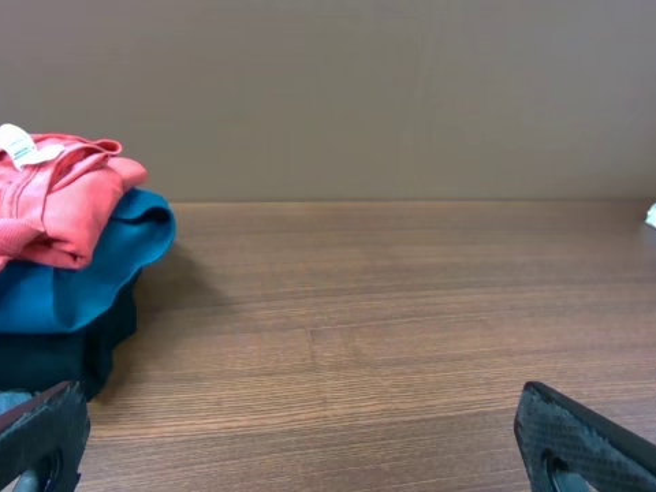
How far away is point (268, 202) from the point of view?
62.0 cm

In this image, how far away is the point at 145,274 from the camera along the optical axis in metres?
0.443

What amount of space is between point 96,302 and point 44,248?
4.9 cm

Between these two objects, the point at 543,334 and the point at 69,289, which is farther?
the point at 543,334

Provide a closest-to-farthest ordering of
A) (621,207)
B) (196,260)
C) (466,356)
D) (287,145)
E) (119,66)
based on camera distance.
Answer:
(466,356)
(196,260)
(119,66)
(287,145)
(621,207)

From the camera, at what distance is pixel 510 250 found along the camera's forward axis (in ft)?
1.830

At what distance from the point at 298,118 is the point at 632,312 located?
43.5cm

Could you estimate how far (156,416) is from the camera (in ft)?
0.968

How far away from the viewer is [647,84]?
2.160ft

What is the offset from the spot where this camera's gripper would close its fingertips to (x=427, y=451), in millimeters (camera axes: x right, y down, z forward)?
(71, 102, 199)

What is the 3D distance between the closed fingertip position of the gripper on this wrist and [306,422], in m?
0.227

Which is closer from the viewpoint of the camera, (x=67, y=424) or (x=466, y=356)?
(x=67, y=424)

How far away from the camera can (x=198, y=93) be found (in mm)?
538

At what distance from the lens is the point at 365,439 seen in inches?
11.72

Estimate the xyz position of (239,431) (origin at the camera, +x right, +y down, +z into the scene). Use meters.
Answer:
(-0.059, 0.124, 0.293)

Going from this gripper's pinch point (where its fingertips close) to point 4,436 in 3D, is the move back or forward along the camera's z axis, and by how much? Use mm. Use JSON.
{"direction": "back", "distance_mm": 28}

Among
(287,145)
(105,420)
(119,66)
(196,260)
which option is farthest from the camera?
(287,145)

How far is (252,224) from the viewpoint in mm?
561

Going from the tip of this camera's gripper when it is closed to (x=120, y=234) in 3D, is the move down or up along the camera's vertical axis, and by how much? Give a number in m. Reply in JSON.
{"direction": "up", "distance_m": 0.043}

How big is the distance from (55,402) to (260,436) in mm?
230

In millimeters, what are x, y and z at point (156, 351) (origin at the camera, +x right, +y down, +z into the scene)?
(-138, 85, 348)

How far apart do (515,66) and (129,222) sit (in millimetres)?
535

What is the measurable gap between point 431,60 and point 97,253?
469 millimetres

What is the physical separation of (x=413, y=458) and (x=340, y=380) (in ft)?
0.256

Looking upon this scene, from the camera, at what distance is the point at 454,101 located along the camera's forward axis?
24.06 inches

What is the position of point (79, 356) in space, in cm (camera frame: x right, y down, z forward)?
(-15.4, 6.8, 26.6)

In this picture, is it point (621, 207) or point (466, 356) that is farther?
point (621, 207)
